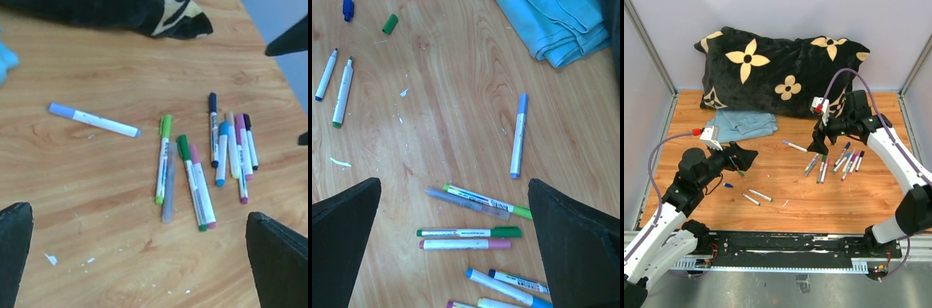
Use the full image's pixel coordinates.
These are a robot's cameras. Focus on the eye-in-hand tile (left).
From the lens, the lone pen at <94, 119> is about 45.5 centimetres away.
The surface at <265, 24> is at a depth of 88.7 centimetres.
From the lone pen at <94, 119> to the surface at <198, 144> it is 17.5 centimetres.
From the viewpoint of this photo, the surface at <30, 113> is 41.9 centimetres away.
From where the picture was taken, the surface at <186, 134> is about 55.0 centimetres away.
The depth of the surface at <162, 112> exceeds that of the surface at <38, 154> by 14.3 centimetres.
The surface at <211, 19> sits 75.1 centimetres from the camera.
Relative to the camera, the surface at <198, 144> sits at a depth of 55.6 centimetres.
